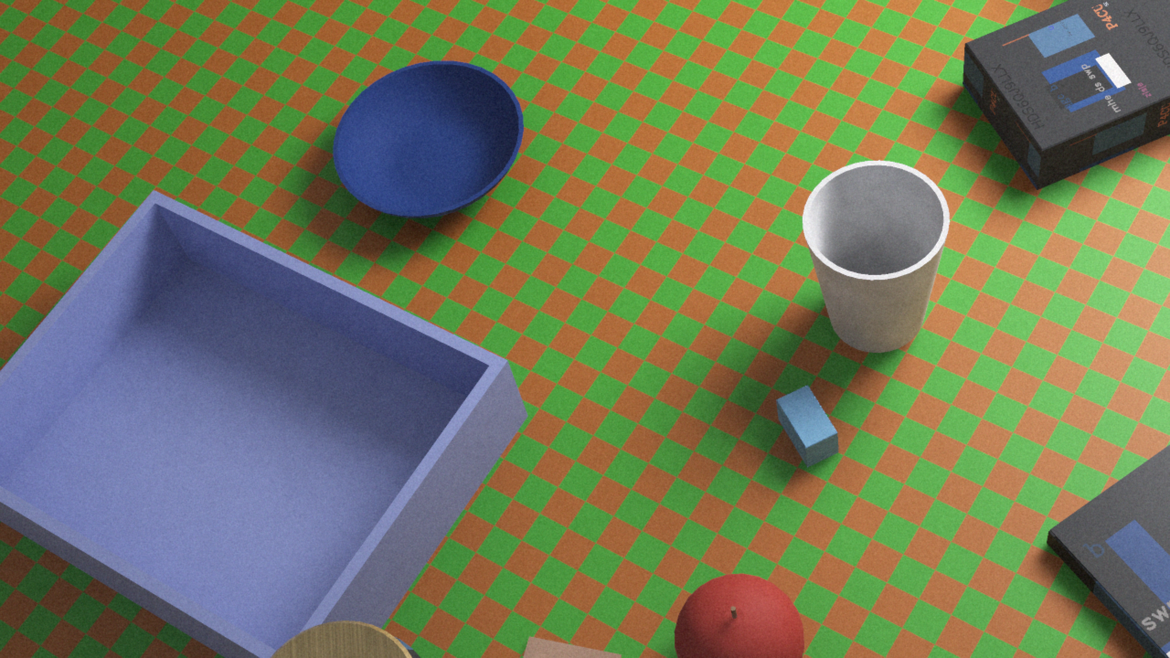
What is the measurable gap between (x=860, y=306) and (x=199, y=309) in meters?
0.41

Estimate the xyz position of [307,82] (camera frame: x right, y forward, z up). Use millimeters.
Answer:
(-187, 1184, 166)

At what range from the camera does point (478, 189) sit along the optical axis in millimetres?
1104

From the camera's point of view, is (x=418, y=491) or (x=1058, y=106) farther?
(x=1058, y=106)

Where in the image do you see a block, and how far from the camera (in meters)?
(807, 426), 0.966 meters

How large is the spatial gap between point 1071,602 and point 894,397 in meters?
0.15

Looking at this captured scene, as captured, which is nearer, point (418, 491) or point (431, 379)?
point (418, 491)

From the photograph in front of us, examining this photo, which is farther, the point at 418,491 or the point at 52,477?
the point at 52,477

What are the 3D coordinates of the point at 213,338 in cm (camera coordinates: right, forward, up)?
(-22.9, 108.2, -0.6)

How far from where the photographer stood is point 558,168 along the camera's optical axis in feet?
3.66

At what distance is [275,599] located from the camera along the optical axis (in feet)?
3.22

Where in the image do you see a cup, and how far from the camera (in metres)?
(876, 239), 1.011 metres

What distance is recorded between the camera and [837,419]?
99.2 cm

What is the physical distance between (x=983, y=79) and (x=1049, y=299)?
0.15 metres

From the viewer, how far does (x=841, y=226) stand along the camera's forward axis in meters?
0.99

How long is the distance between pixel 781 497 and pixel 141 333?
0.41 m

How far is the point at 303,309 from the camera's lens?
107.1 cm

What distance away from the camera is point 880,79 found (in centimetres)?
111.4

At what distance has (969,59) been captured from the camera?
1.07 meters
